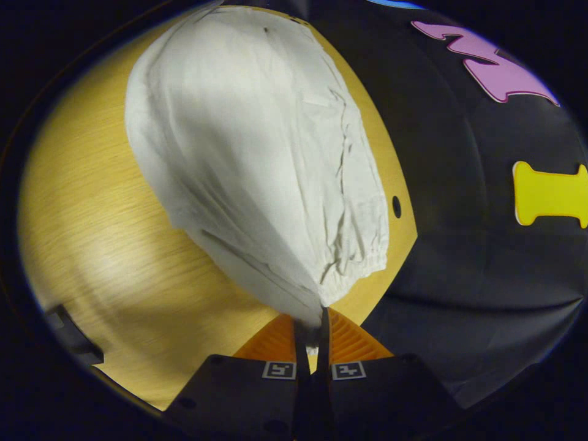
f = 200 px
Q1. How much further away from here is the gathered elastic waist near (355,269) than the surface at (203,120) (centimeters)?
A1. 9.7 centimeters

Q2. From the camera's point of view, is the surface at (330,101) or the surface at (330,334) farther away?
A2. the surface at (330,101)

Q3. How far would I have to move to get from the surface at (414,153) to the gathered elastic waist near (355,269) in a straight line (centimeters)?
A3. 41.3 centimeters

Q4. Of the surface at (380,243) and the surface at (460,316), which is a longer way from the camera?
A4. the surface at (460,316)

Q5. what depth is the surface at (414,153) at
Measure in centimeters.
A5. 42.3 centimeters

Q6. Could you estimate how far the surface at (350,88) is from the camera (centimeters)?
A6. 36.0 centimeters

